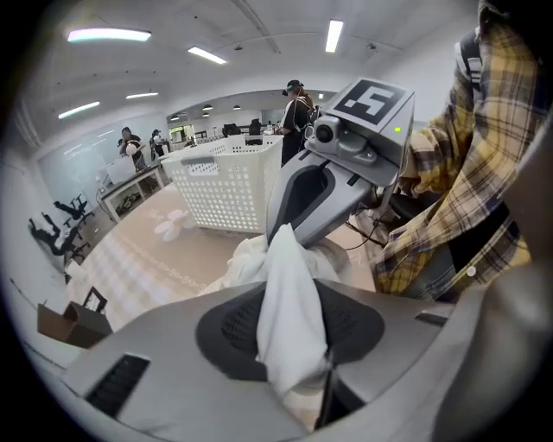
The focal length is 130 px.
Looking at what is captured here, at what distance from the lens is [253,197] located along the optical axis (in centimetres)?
26.0

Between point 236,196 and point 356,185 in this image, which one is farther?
point 236,196

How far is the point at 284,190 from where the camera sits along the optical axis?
0.13m

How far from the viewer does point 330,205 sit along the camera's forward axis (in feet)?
0.34

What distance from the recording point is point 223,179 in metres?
0.23

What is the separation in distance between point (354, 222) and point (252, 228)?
0.32 metres

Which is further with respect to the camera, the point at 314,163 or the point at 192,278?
the point at 192,278

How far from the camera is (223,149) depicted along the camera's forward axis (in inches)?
18.22

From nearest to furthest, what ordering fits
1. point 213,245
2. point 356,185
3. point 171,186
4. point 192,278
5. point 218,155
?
1. point 356,185
2. point 218,155
3. point 192,278
4. point 213,245
5. point 171,186

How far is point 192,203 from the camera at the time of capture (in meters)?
0.29

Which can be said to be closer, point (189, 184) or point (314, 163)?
point (314, 163)

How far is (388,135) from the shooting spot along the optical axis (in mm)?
76

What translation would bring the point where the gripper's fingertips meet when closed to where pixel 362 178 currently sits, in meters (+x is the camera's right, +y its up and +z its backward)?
(0.060, 0.087, 0.007)

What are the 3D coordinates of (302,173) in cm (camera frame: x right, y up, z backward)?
(1.9, 4.6, -13.4)

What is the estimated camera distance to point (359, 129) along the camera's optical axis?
3.67 inches

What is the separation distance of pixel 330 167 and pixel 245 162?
0.15 m

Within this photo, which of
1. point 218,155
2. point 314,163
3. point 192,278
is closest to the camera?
point 314,163

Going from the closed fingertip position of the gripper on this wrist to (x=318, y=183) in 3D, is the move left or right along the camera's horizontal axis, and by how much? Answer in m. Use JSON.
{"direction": "right", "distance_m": 0.031}

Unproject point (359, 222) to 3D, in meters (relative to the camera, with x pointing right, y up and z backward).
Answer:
(0.955, -0.074, -1.525)

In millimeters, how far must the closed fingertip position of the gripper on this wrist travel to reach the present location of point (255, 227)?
234

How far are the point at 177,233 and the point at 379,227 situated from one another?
1.89 metres

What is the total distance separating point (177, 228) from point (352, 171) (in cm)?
48.9

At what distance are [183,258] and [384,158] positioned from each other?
42.1cm

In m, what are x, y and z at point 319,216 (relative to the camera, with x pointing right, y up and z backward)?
(0.028, 0.000, -0.106)

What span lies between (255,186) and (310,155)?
0.14 meters

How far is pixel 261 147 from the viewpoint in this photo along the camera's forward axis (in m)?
0.48

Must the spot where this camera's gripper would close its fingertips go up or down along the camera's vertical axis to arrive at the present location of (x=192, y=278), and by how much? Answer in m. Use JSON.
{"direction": "down", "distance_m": 0.083}
